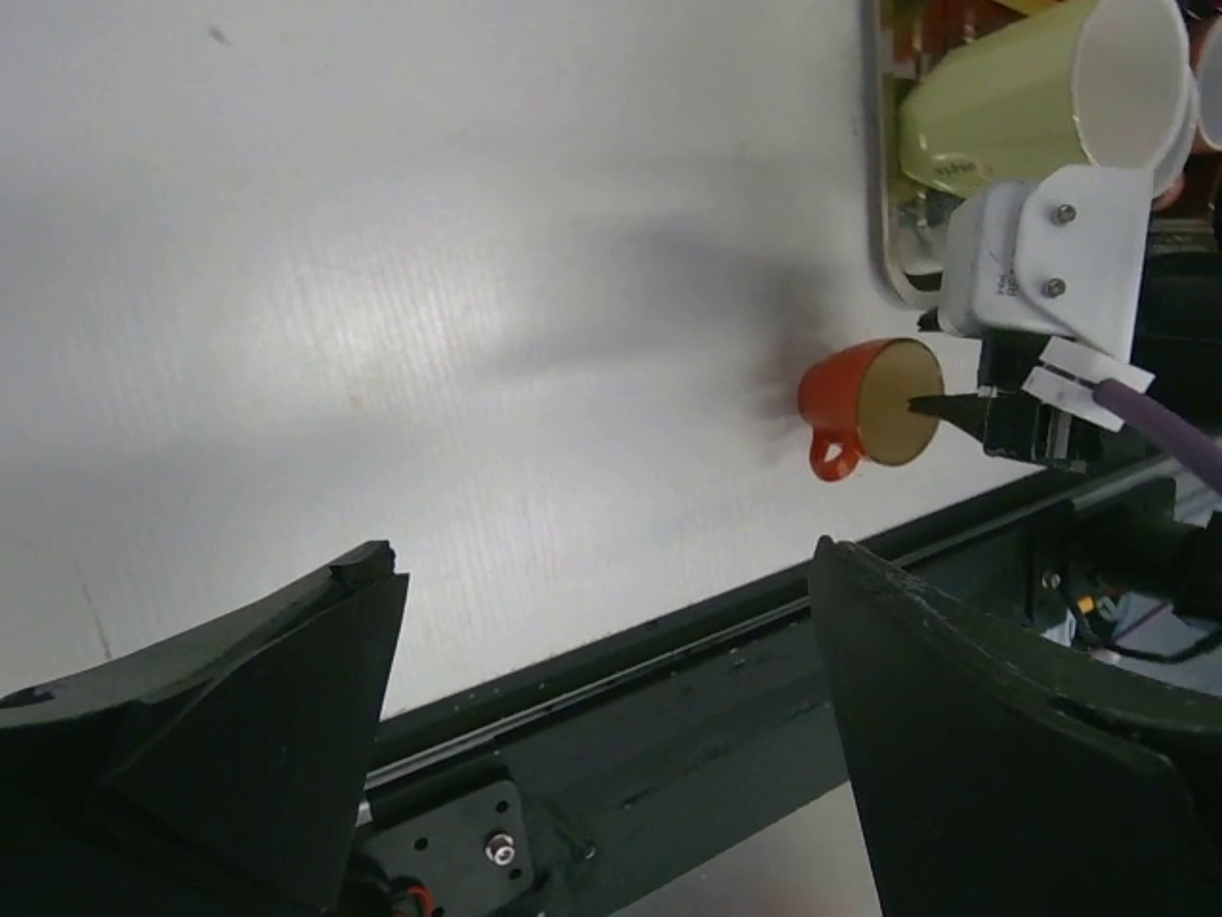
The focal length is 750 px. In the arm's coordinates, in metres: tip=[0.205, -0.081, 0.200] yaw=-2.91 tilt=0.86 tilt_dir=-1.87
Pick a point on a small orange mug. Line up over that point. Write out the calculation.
Small orange mug: at (854, 392)
Where the gripper would land: (384, 444)
Gap right in the image ≈ 0.206 m
Gap up in the image ≈ 0.017 m
Image right, in the arm's axes = (cos(yaw), sin(yaw)) = (cos(-2.91), sin(-2.91)) = (-0.973, -0.230)
Image up, in the arm's axes = (-sin(yaw), cos(yaw)) = (0.230, -0.973)
Move = gap right × image right + gap up × image up = 0.206 × (-0.973, -0.230) + 0.017 × (0.230, -0.973) = (-0.197, -0.064) m
New position = tip + move = (0.205, -0.081) + (-0.197, -0.064) = (0.008, -0.145) m
Length of the move = √((-0.197)² + (-0.064)²) = 0.207 m
Lined up already (within 0.02 m)? 0.207 ≥ 0.02, so no
